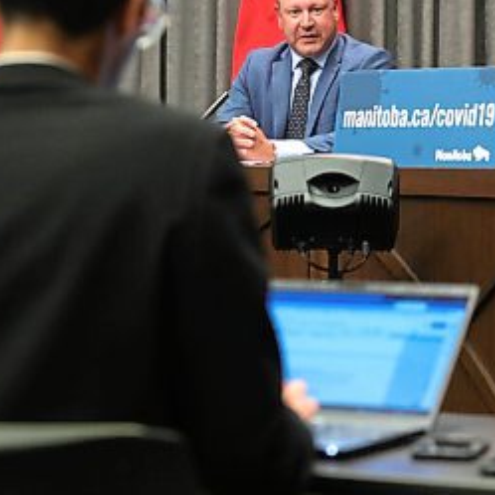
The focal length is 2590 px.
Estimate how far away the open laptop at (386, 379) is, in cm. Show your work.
Edges: (268, 297), (478, 297)
Real size: about 26.0 cm
Apparent size = 478 - 268 = 210 px
Depth = focal length * real size / apparent size = 2590 * 26.0 / 210 = 320.7 cm
